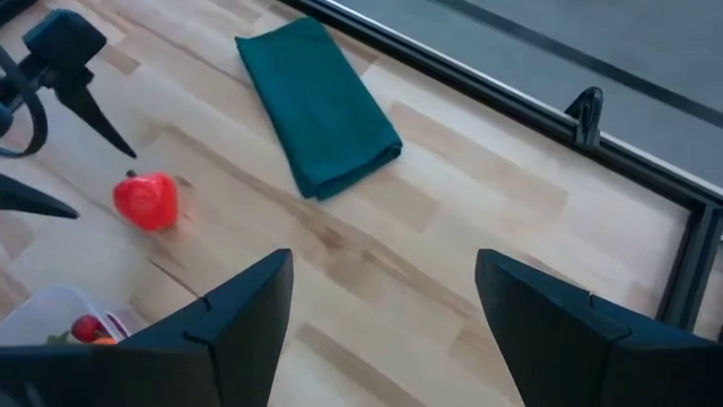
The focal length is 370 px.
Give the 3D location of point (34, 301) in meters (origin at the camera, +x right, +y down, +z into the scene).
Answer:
(-0.317, 0.095, 0.354)

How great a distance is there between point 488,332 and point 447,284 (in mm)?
57

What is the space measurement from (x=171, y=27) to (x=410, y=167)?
1.227 ft

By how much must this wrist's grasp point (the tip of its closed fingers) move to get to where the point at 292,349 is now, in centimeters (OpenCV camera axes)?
(-7.4, 11.7, 23.0)

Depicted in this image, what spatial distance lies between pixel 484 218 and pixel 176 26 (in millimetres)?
464

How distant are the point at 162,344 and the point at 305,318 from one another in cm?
30.8

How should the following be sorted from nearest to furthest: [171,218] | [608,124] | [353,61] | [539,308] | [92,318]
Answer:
[539,308] < [92,318] < [171,218] < [353,61] < [608,124]

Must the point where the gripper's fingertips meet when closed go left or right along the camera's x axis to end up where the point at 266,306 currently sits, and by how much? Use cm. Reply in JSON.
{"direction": "left", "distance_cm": 3.1}

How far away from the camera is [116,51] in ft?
1.55

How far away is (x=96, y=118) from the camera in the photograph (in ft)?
0.92

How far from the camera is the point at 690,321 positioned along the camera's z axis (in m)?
0.33

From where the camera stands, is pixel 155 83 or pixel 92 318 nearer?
pixel 92 318

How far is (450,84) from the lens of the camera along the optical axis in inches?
17.64

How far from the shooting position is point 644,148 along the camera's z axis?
1.38 meters

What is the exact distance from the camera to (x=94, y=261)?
37.0 cm

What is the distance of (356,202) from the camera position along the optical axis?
39.4 centimetres

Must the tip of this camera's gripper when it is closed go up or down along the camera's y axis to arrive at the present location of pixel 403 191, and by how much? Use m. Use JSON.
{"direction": "up", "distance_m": 0.031}

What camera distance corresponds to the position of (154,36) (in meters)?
0.48

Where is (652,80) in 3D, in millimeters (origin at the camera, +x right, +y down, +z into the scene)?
(1198, -503, 1496)

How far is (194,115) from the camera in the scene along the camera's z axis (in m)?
0.44

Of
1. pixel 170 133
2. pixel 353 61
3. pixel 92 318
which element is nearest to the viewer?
pixel 92 318

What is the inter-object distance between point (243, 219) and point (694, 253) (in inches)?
17.74

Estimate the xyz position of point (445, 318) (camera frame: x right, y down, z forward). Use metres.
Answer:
(0.081, 0.109, 0.349)

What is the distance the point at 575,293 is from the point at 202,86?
1.554 feet

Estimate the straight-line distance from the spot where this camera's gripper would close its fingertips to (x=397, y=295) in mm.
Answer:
259

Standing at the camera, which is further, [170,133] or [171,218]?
[170,133]

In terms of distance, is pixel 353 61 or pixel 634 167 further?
pixel 353 61
